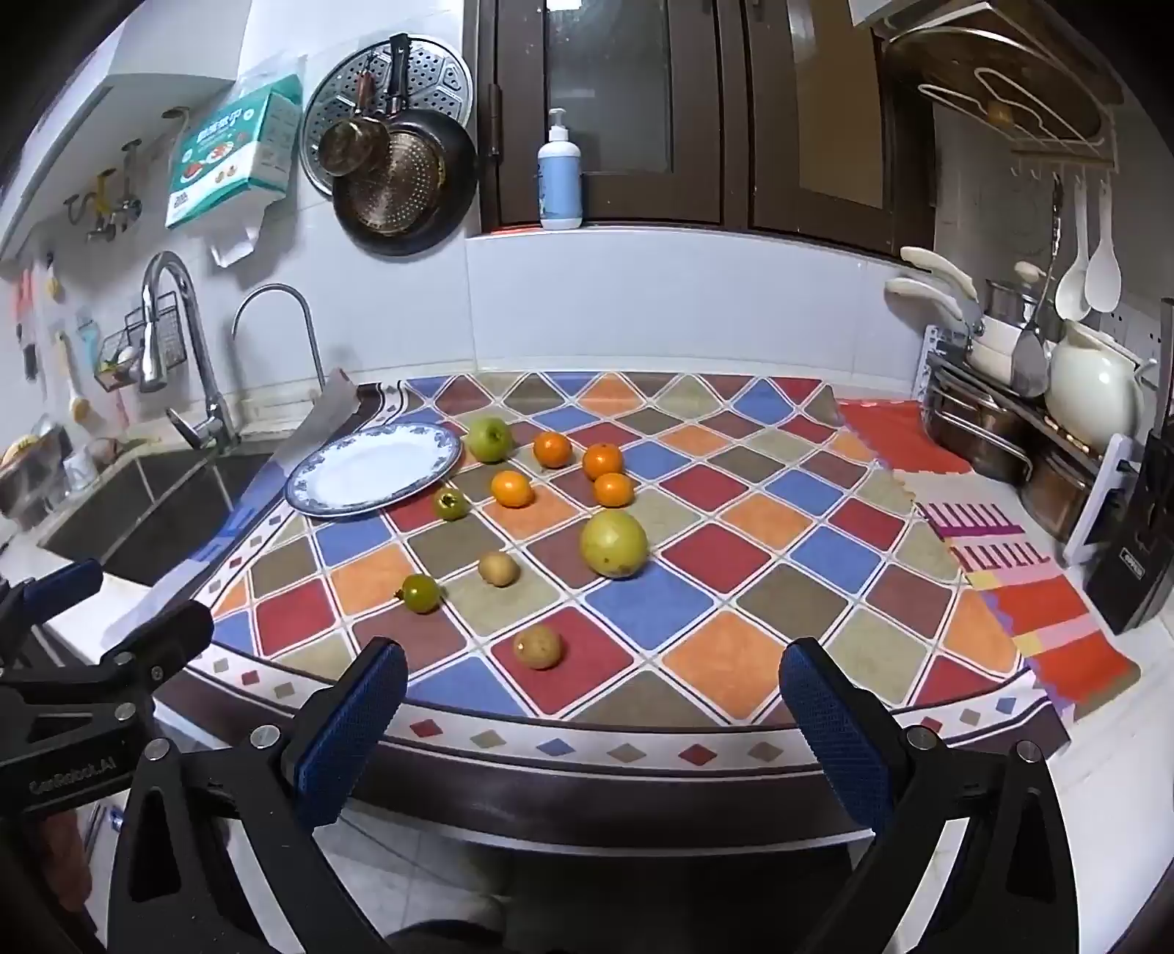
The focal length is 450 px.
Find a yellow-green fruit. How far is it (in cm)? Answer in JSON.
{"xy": [613, 544], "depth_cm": 31.6}
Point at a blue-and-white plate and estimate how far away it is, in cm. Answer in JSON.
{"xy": [360, 472], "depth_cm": 48.2}
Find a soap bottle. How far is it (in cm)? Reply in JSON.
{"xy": [560, 194], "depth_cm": 51.0}
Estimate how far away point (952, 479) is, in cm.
45.7
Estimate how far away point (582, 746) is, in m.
0.221
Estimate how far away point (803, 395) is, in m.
0.605
